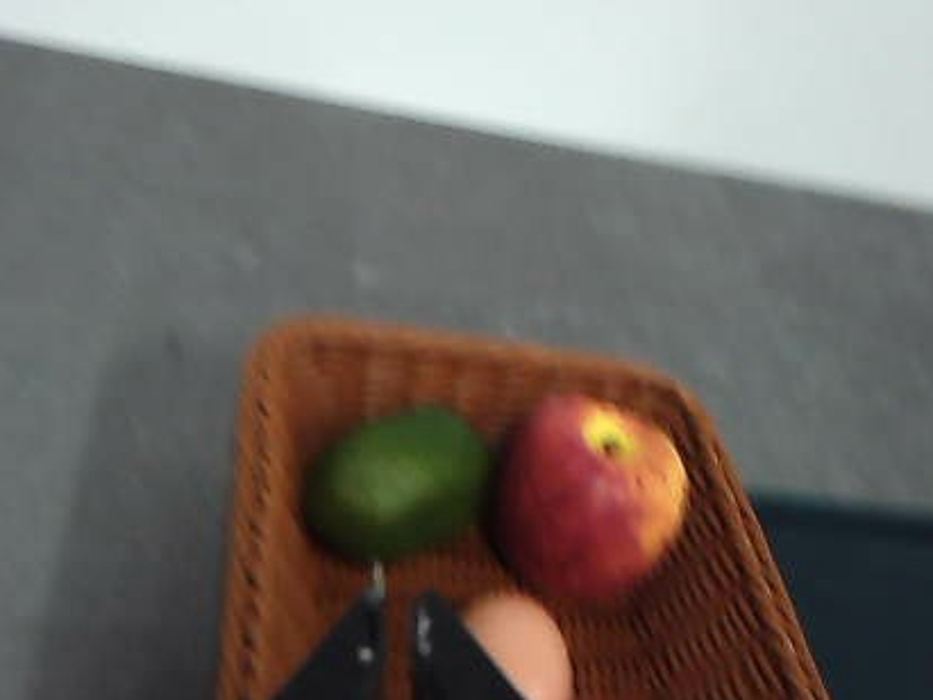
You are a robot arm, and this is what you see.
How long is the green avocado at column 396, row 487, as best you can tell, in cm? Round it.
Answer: approximately 7 cm
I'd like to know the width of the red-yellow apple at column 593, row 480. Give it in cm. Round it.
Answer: approximately 7 cm
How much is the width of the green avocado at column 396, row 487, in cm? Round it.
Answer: approximately 5 cm
